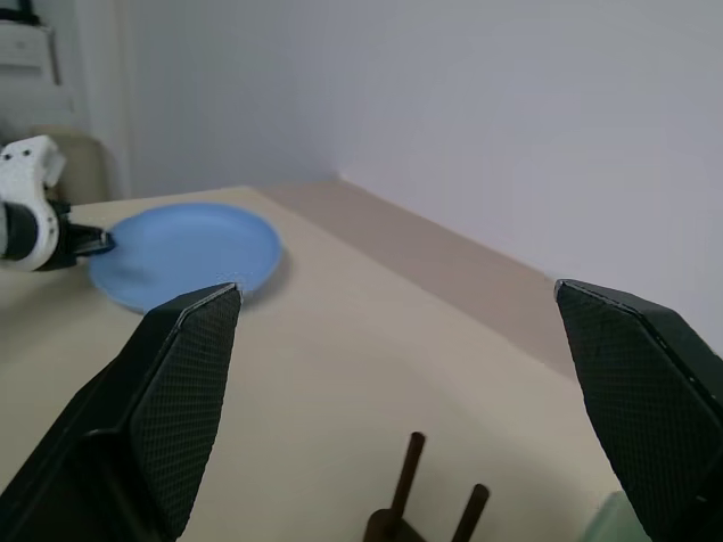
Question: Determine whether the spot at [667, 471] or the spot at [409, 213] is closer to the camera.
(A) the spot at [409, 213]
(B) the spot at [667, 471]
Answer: B

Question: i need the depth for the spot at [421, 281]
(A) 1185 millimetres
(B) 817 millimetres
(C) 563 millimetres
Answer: C

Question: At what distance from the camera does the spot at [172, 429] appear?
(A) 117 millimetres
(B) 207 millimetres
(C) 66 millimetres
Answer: C

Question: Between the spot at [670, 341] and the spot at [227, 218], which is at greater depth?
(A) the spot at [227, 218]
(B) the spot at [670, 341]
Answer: A

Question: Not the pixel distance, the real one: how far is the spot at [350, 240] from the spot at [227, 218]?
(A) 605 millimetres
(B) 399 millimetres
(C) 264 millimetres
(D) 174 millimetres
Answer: D

